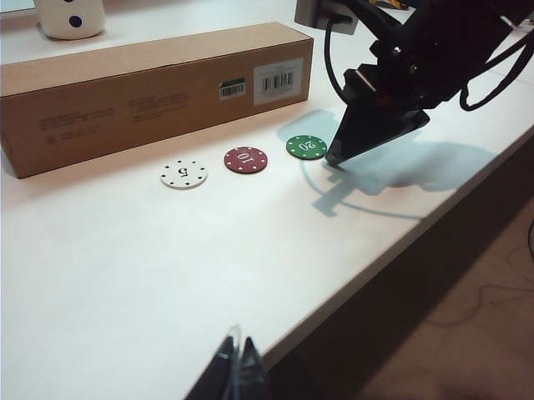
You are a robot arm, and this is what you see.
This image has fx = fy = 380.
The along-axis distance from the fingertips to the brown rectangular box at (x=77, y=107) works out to 0.226 m.
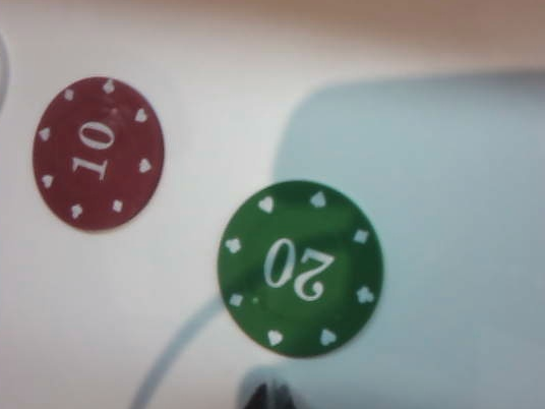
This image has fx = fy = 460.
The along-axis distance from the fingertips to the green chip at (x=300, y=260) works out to 0.019 m.
